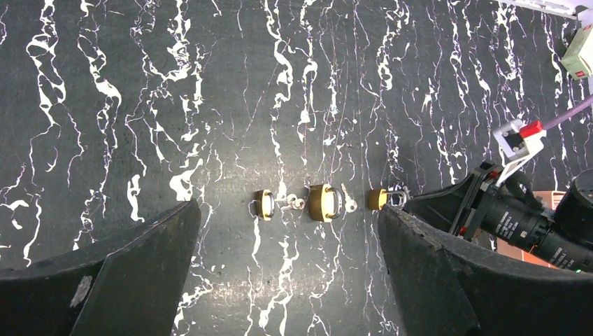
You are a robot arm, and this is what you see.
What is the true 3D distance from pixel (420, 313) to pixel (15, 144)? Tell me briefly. ~40.0 centimeters
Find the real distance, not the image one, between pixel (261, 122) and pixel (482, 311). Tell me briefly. Close to 35.9 centimeters.
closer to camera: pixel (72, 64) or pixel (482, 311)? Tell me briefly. Going with pixel (482, 311).
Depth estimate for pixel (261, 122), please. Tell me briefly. Roughly 40.4 centimeters from the viewpoint.
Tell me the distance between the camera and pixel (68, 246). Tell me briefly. Maybe 31.9 centimeters.
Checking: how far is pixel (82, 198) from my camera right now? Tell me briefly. About 32.8 centimeters.
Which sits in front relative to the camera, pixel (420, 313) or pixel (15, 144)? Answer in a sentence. I'd say pixel (420, 313).
